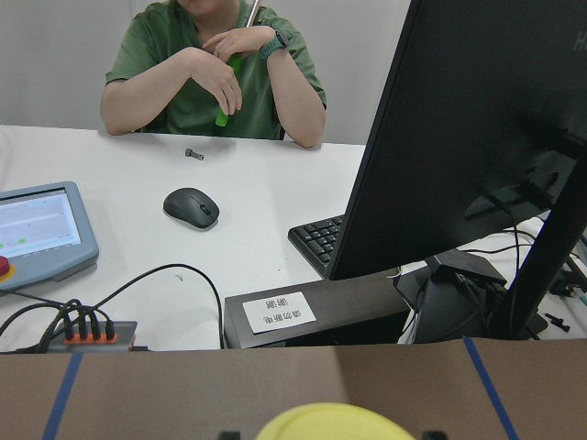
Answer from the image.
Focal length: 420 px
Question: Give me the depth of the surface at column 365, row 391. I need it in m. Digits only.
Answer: 0.40

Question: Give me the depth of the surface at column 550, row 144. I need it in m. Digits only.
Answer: 0.49

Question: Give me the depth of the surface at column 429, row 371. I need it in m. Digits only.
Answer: 0.43

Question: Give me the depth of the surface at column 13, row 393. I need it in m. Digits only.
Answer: 0.36

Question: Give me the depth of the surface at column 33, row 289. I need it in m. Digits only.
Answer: 0.58

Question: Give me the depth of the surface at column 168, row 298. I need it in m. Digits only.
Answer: 0.60

